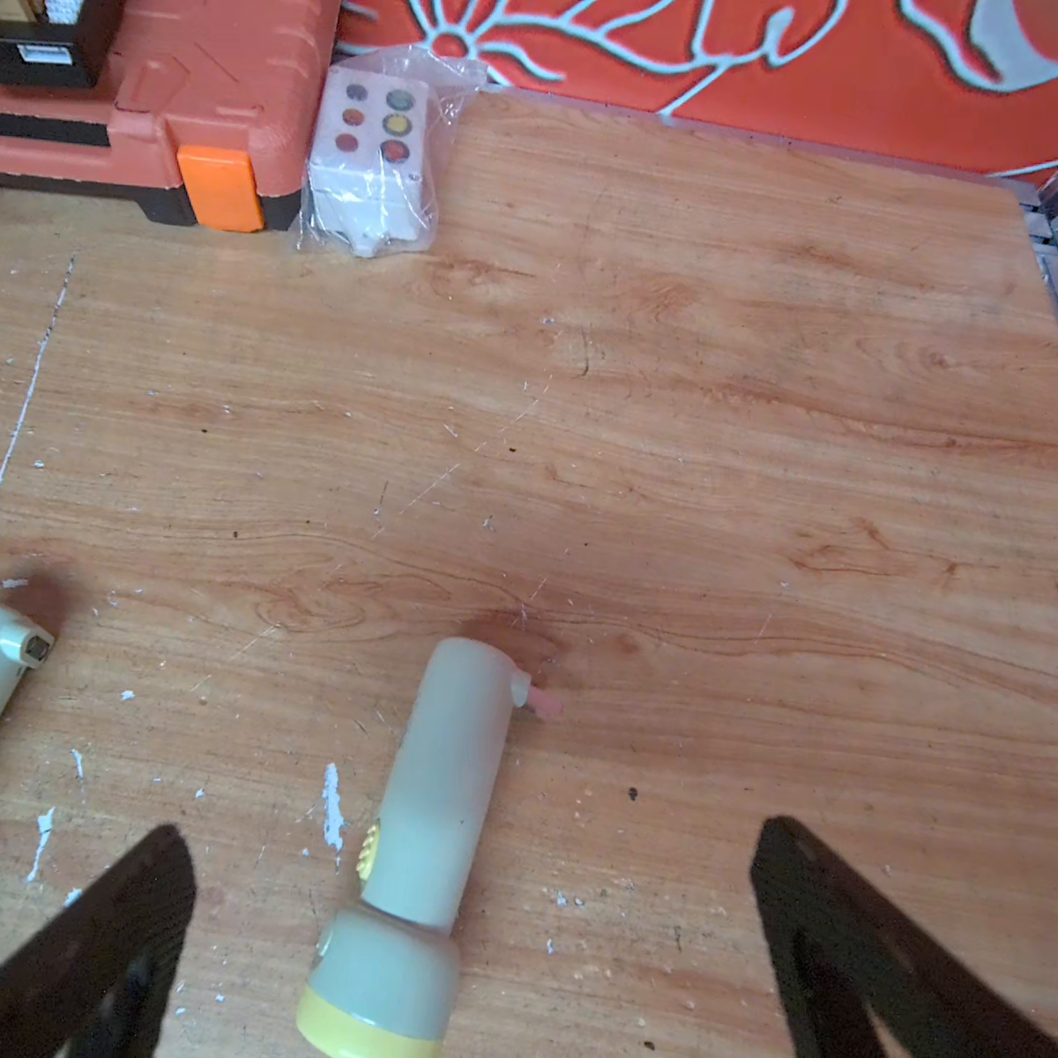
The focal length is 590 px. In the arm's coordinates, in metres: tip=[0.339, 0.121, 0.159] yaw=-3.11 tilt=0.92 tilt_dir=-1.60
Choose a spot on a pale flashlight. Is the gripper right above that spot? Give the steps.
Pale flashlight: at (443, 779)
Where the gripper would land: (449, 841)
Gap right in the image ≈ -0.002 m
Gap up in the image ≈ 0.017 m
Image right, in the arm's axes = (cos(yaw), sin(yaw)) = (cos(-3.11), sin(-3.11)) = (-1.000, -0.032)
Image up, in the arm's axes = (-sin(yaw), cos(yaw)) = (0.032, -1.000)
Move = gap right × image right + gap up × image up = -0.002 × (-1.000, -0.032) + 0.017 × (0.032, -1.000) = (0.003, -0.017) m
New position = tip + move = (0.339, 0.121) + (0.003, -0.017) = (0.342, 0.104) m
Length of the move = √(0.003² + (-0.017)²) = 0.017 m
Lined up (within 0.02 m)? 0.017 < 0.02, so yes
